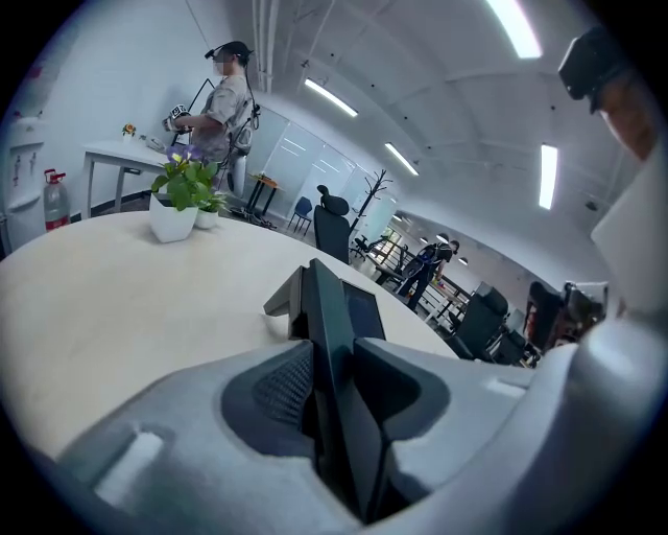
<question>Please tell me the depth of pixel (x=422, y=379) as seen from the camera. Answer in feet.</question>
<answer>0.2 ft</answer>
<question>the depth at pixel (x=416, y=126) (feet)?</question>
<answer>9.2 ft</answer>
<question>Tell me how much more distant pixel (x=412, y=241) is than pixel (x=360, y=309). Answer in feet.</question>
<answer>19.7 ft</answer>
